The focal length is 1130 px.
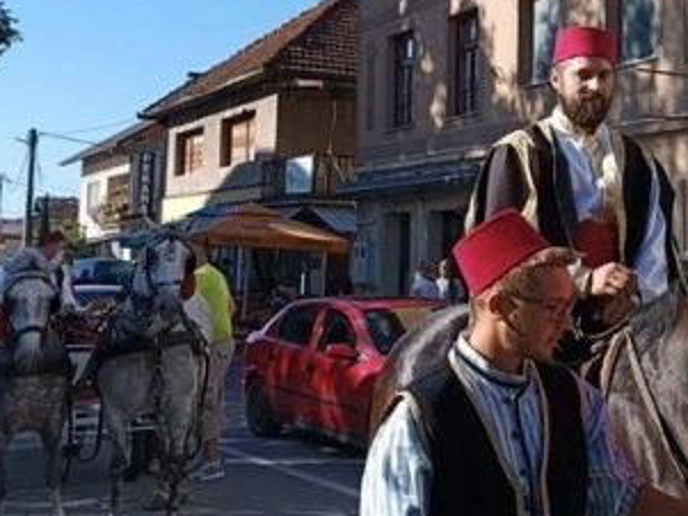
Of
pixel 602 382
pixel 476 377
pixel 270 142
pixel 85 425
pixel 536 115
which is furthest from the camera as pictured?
pixel 270 142

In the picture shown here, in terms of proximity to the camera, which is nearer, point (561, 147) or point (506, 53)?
point (561, 147)

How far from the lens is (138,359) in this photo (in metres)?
8.89

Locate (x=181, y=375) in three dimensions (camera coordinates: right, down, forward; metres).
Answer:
(-1.23, 0.91, 8.85)

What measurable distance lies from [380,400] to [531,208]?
4.75 ft

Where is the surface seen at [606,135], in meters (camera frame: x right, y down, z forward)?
(0.96, -0.45, 4.06)

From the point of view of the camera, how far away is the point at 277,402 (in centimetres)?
1402

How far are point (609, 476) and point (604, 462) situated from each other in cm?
3

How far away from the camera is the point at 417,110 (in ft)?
77.0

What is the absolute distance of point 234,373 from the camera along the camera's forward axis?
920 inches

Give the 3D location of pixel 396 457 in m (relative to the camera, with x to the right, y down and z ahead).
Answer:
(0.11, 0.40, 2.26)

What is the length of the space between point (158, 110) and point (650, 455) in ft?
119

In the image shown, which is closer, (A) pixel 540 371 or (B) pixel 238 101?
(A) pixel 540 371

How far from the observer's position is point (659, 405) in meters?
3.39

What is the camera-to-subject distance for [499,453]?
2.28 metres

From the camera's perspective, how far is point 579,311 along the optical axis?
388cm

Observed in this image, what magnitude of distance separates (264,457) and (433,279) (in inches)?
333

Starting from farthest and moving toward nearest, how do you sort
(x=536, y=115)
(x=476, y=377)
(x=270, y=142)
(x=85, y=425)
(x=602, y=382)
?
(x=270, y=142)
(x=536, y=115)
(x=85, y=425)
(x=602, y=382)
(x=476, y=377)

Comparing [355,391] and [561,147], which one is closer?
[561,147]

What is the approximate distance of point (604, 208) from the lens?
3.96 metres

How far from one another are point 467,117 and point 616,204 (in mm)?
18077

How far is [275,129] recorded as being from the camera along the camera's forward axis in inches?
1216

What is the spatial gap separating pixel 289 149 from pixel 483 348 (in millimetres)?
28537
